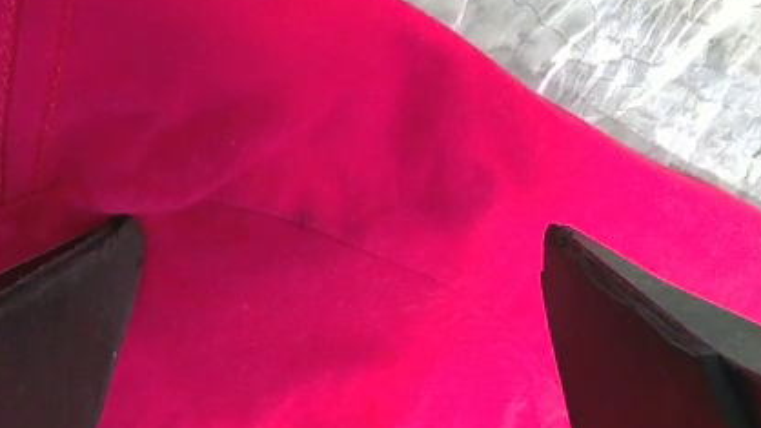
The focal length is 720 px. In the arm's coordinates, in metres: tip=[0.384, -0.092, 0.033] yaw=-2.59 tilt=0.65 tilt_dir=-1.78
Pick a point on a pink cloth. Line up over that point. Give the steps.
Pink cloth: pixel (71, 46)
Going straight down, the gripper lands at: (301, 200)
Offset right in the image ≈ -0.044 m
Offset up in the image ≈ 0.043 m
Image right, in the arm's axes = (cos(yaw), sin(yaw)) = (cos(-2.59), sin(-2.59)) = (-0.852, -0.524)
Image up, in the arm's axes = (-sin(yaw), cos(yaw)) = (0.524, -0.852)
Move = offset right × image right + offset up × image up = -0.044 × (-0.852, -0.524) + 0.043 × (0.524, -0.852) = (0.060, -0.014) m
New position = tip + move = (0.384, -0.092) + (0.060, -0.014) = (0.444, -0.106) m
Length of the move = √(0.060² + (-0.014)²) = 0.062 m
Lined up already (within 0.02 m)? 0.062 ≥ 0.02, so no
